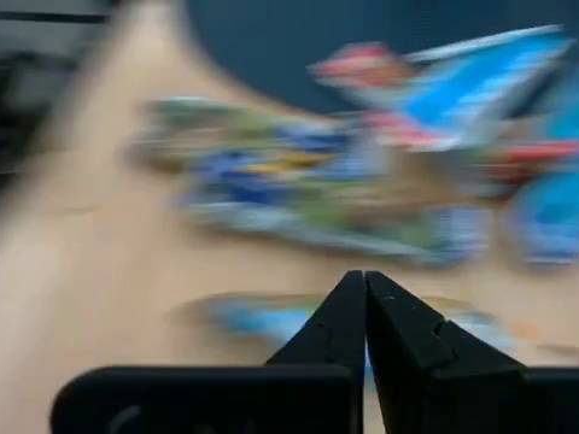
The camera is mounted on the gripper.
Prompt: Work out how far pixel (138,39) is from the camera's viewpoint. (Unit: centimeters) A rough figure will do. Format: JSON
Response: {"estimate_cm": 29}

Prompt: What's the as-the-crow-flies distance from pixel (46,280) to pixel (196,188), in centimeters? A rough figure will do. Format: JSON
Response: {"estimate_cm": 8}

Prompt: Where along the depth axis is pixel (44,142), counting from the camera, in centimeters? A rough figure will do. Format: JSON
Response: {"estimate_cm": 23}

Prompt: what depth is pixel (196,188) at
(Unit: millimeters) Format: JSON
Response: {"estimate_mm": 183}

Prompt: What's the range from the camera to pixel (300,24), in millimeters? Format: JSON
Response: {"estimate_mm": 277}

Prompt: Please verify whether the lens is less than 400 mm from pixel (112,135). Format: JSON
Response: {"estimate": true}

